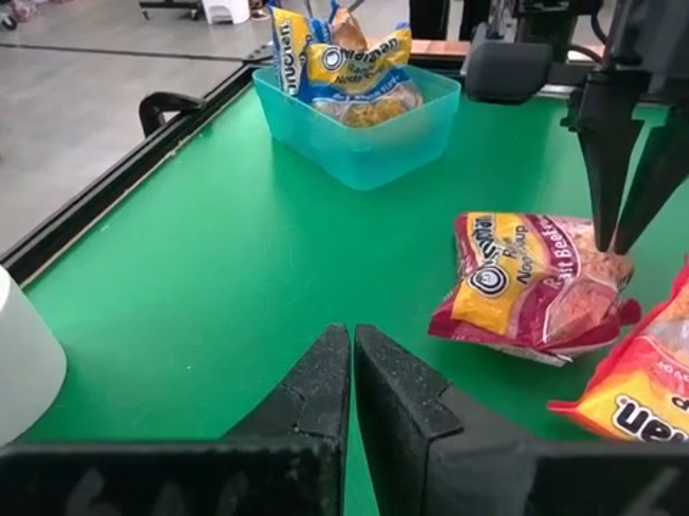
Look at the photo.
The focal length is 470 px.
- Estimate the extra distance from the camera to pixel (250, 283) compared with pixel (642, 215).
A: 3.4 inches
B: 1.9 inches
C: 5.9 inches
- A: 3.4 inches
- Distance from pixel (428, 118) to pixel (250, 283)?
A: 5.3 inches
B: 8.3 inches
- B: 8.3 inches
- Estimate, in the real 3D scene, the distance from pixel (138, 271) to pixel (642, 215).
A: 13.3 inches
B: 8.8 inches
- A: 13.3 inches
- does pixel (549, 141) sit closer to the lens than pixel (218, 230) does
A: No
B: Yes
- A: No
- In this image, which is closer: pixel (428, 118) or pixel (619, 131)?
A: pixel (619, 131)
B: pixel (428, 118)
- A: pixel (619, 131)
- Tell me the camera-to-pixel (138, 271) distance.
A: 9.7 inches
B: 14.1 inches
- B: 14.1 inches
